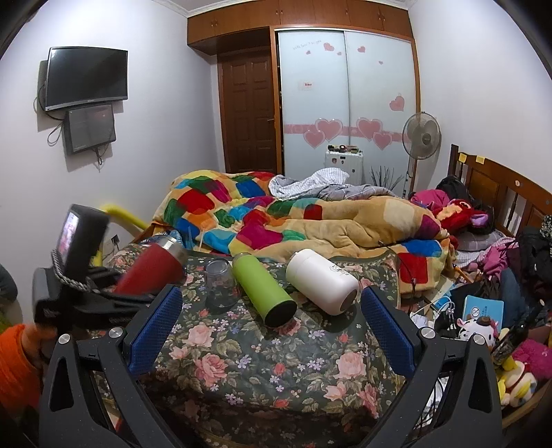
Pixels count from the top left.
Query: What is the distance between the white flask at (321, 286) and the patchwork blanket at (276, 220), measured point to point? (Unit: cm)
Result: 56.1 cm.
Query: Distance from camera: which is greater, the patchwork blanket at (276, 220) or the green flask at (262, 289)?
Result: The patchwork blanket.
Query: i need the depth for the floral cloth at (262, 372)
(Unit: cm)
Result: 28.2 cm.
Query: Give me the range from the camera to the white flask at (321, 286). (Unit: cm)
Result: 35.3 cm.
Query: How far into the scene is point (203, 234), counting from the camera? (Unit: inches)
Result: 31.3 in.
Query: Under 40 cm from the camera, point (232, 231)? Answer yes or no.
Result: No.
